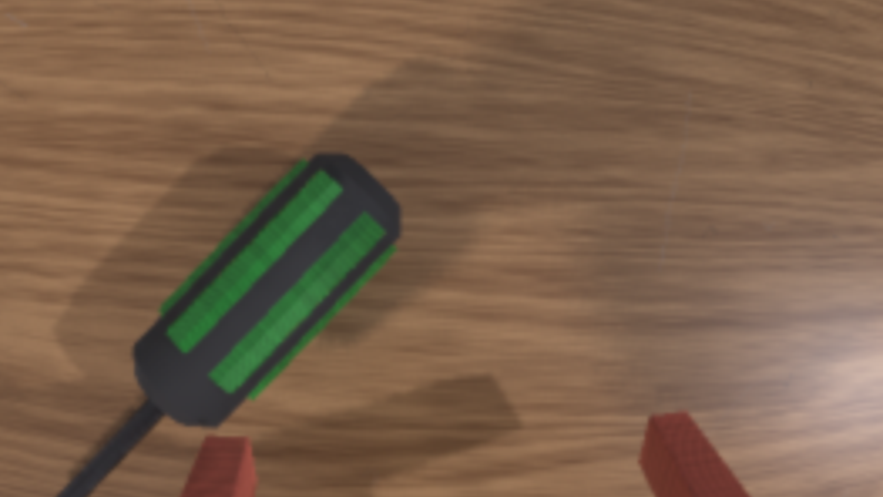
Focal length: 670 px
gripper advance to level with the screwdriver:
1.1 cm
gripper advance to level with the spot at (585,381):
2.1 cm
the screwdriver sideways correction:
2.9 cm to the left
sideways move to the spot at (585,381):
2.6 cm to the right
